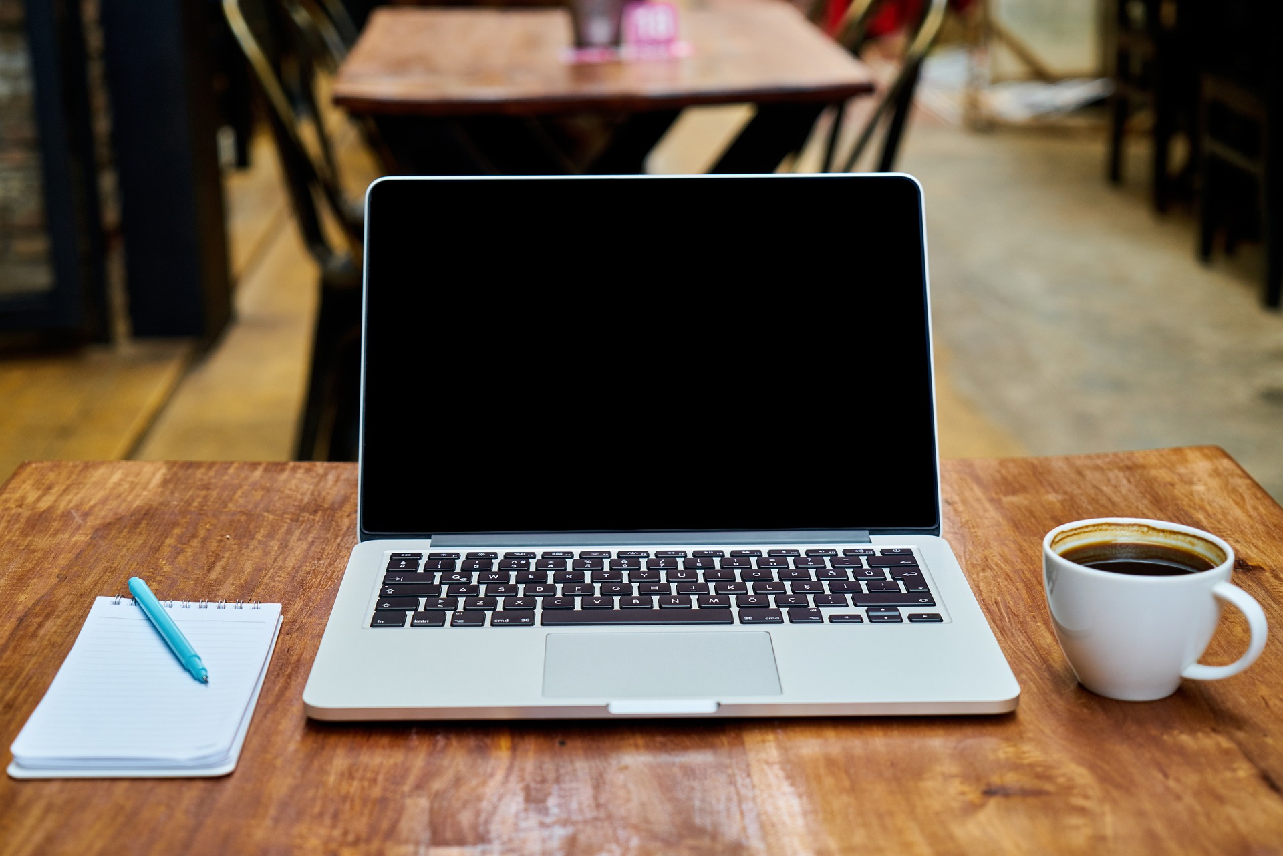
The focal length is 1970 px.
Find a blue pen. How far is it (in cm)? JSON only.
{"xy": [168, 629], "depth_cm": 94.9}
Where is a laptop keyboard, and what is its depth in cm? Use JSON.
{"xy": [655, 585], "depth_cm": 99.3}
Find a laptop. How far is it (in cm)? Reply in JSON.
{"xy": [652, 457], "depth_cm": 104.9}
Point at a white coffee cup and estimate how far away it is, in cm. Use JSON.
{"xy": [1143, 610], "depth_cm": 88.3}
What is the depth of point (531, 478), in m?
1.044
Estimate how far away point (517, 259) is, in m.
1.052
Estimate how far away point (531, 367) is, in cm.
105.3
